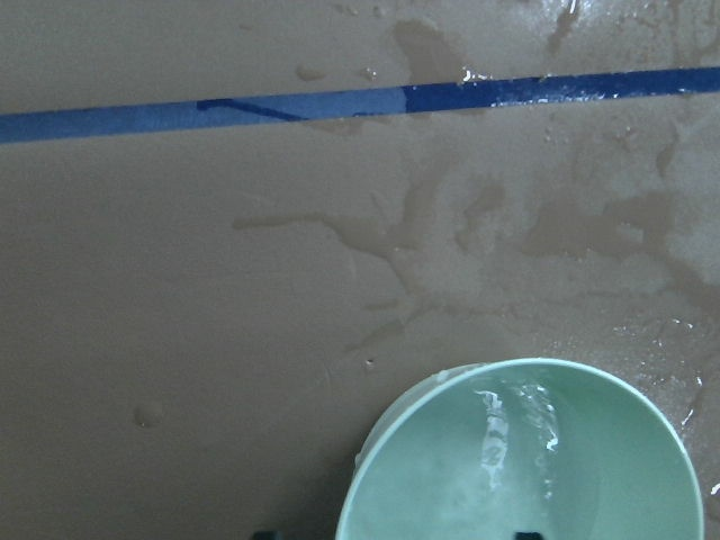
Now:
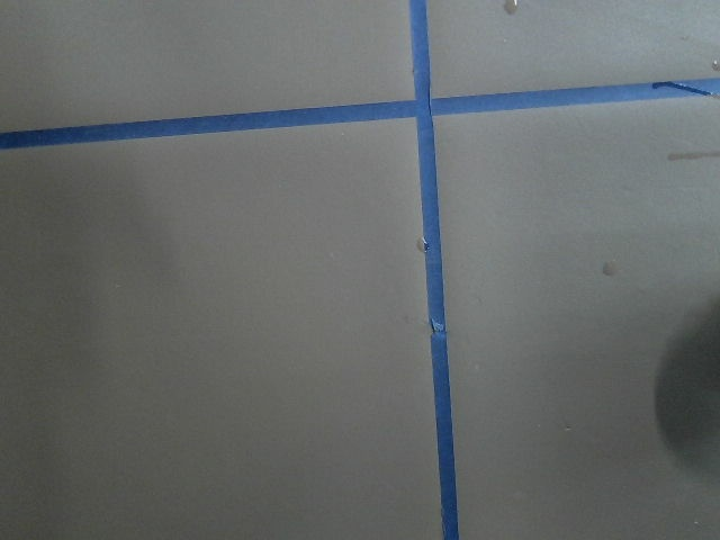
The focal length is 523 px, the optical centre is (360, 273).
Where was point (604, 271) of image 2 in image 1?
[139, 419]
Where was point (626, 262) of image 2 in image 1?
[176, 402]
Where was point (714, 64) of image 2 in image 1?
[302, 70]
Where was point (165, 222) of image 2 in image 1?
out of view
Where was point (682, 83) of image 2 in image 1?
[247, 102]
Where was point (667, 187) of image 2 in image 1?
[236, 273]
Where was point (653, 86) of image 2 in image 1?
[198, 106]
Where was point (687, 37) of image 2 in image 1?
[250, 26]
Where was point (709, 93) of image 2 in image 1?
[296, 118]
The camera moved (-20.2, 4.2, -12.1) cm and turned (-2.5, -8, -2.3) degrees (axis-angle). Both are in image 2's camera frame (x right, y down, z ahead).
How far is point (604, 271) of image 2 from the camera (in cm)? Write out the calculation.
Same point in image 1: (139, 419)
Lens distortion: small
Without the rotation = (139, 419) rotated by (2.5, 8, 2.3) degrees = (218, 381)
Shift in x = 218 - 604 = -386 px
Pixels from centre = 218 - 360 = -142 px
Depth = (focal length * move right - pixels from centre * move ahead) / shift = (523 * (-20.2) - (-142) * (-12.1)) / (-386) = (-10564.6 - 1718.2) / (-386) = -12282.8 / (-386) = 31.8 cm
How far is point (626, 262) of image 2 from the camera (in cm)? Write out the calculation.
Same point in image 1: (176, 402)
Lens distortion: small
Without the rotation = (176, 402) rotated by (2.5, 8, 2.3) degrees = (252, 368)
Shift in x = 252 - 626 = -374 px
Pixels from centre = 252 - 360 = -108 px
Depth = (focal length * move right - pixels from centre * move ahead) / shift = (523 * (-20.2) - (-108) * (-12.1)) / (-374) = (-10564.6 - 1306.8) / (-374) = -11871.4 / (-374) = 31.7 cm
